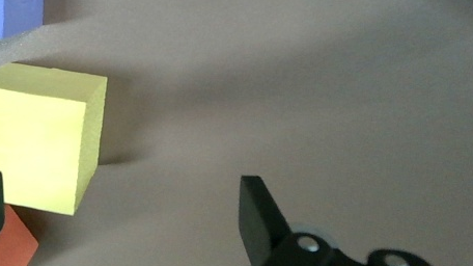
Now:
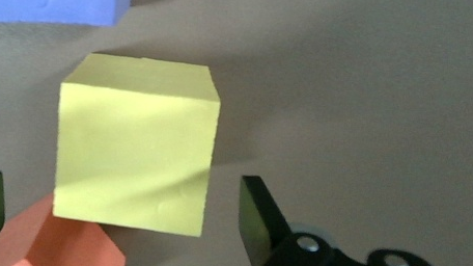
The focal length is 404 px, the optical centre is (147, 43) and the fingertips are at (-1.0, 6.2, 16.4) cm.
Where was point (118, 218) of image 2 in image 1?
[10, 198]
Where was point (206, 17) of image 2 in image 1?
[107, 35]
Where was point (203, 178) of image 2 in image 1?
[76, 165]
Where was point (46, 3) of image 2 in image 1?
out of view
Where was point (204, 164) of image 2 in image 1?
[77, 153]
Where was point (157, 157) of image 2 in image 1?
[39, 146]
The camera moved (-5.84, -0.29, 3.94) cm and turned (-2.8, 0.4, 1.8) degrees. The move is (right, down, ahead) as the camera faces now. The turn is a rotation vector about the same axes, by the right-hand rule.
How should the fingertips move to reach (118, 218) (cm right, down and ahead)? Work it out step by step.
Match in image 1: (10, 198)
Lens distortion: small
With the camera's turn undone = (10, 198) rotated by (2.8, -0.4, -1.8) degrees = (14, 180)
Parallax in x = 14 − 118 = -104 px
Pixels from centre = 14 − 147 = -133 px
Depth = (focal length × move right − pixels from centre × move ahead) ÷ parallax = (404 × (-5.84) − (-133) × 3.94) ÷ (-104) = (-2359.36 − (-524.02)) ÷ (-104) = -1835.34 ÷ (-104) = 17.6 cm
Right of the camera = (x − centre x) × depth ÷ focal length = (118 − 147) × 17.6 ÷ 404 = -1.3 cm
Down from the camera = (y − centre y) × depth ÷ focal length = (218 − 43) × 17.6 ÷ 404 = 7.6 cm
From the fingertips = (right, down, depth) − fingertips = (-1.3, 7.6, 17.6) − (-1.0, 6.2, 16.4) = (-0.3, 1.4, 1.2) cm
Between the fingers? maybe
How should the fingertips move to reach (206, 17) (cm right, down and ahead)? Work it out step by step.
Match in image 1: (107, 35)
Lens distortion: small
With the camera's turn undone = (107, 35) rotated by (2.8, -0.4, -1.8) degrees = (104, 17)
Parallax in x = 104 − 206 = -102 px
Pixels from centre = 104 − 147 = -43 px
Depth = (focal length × move right − pixels from centre × move ahead) ÷ parallax = (404 × (-5.84) − (-43) × 3.94) ÷ (-102) = (-2359.36 − (-169.42)) ÷ (-102) = -2189.94 ÷ (-102) = 21.5 cm
Right of the camera = (x − centre x) × depth ÷ focal length = (206 − 147) × 21.5 ÷ 404 = 3.1 cm
Down from the camera = (y − centre y) × depth ÷ focal length = (17 − 43) × 21.5 ÷ 404 = -1.4 cm
From the fingertips = (right, down, depth) − fingertips = (3.1, -1.4, 21.5) − (-1.0, 6.2, 16.4) = (4.1, -7.6, 5.1) cm
Between the fingers? no
